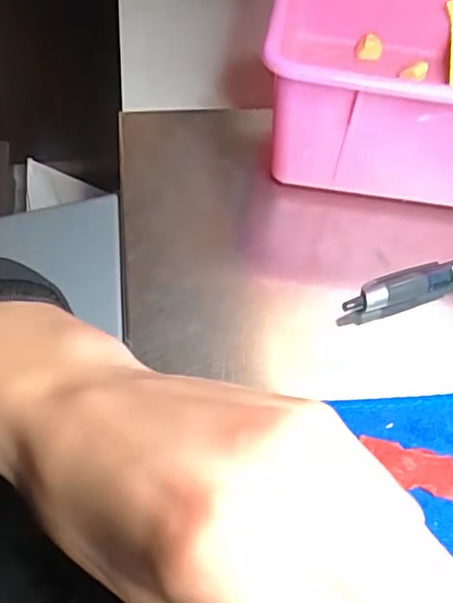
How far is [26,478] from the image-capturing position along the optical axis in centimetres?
15.2

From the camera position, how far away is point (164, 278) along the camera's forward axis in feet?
0.918

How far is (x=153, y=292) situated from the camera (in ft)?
0.907

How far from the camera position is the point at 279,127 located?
29.1 centimetres

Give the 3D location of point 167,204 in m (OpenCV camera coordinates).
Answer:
(-0.031, -0.045, 0.314)

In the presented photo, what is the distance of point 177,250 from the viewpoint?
29.1cm

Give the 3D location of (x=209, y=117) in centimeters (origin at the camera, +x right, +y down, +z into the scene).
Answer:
(-1.0, -9.6, 35.9)

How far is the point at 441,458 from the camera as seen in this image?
8.85 inches

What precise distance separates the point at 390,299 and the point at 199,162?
13.1 cm

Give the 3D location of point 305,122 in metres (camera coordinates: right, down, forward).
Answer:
(0.035, -0.074, 0.284)

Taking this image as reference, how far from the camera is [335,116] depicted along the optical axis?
280 mm

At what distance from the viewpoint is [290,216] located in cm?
31.3

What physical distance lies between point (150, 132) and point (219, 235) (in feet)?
0.293

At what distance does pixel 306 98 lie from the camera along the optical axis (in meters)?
0.273

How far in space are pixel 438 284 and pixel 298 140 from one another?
0.312ft
